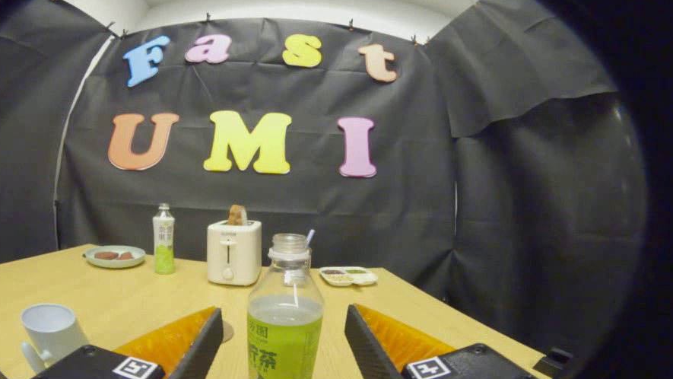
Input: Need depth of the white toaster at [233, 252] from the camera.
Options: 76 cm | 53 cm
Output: 53 cm
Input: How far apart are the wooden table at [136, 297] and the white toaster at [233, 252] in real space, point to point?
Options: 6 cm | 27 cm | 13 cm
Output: 27 cm
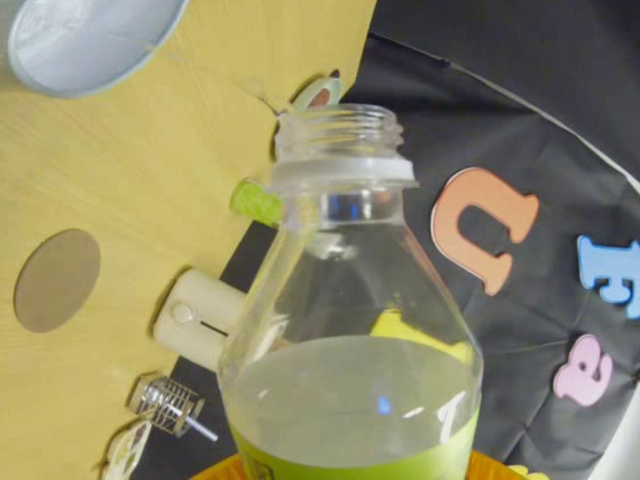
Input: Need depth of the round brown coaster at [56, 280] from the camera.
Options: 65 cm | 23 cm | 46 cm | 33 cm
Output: 33 cm
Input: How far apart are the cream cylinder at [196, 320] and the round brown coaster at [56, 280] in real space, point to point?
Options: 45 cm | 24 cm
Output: 24 cm
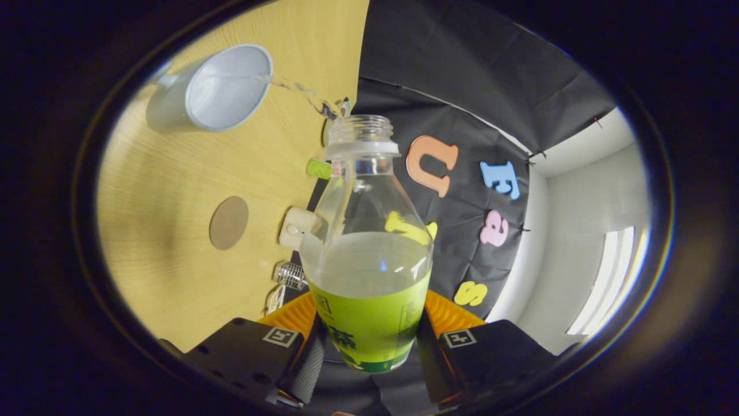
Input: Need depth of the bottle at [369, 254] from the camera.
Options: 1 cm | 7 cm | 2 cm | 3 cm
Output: 7 cm
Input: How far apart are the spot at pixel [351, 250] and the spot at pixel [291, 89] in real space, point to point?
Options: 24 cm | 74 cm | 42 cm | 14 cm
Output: 42 cm
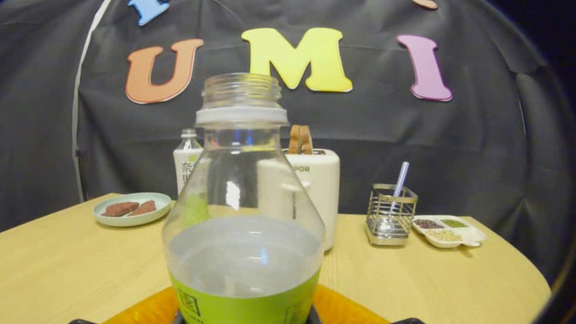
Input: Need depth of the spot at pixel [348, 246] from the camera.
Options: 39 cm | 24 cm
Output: 39 cm
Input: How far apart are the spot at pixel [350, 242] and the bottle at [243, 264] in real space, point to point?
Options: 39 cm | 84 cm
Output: 39 cm
